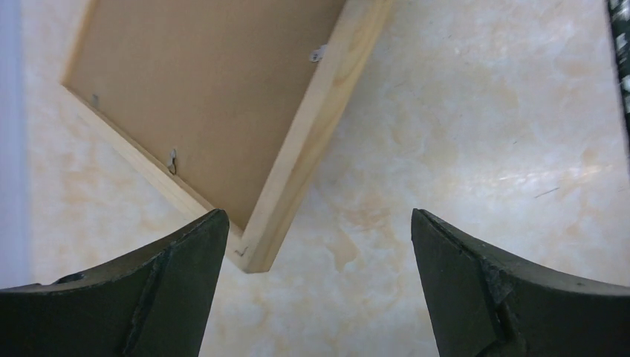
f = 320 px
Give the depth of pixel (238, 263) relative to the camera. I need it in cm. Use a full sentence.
In this image, the depth of pixel (238, 263) is roughly 19.6 cm.
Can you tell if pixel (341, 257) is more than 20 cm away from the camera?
yes
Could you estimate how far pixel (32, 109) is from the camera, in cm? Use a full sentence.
From the viewpoint of this photo, pixel (32, 109) is 46.5 cm away.
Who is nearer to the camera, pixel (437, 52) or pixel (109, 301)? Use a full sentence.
Pixel (437, 52) and pixel (109, 301) differ in depth, and the closer of them is pixel (109, 301).
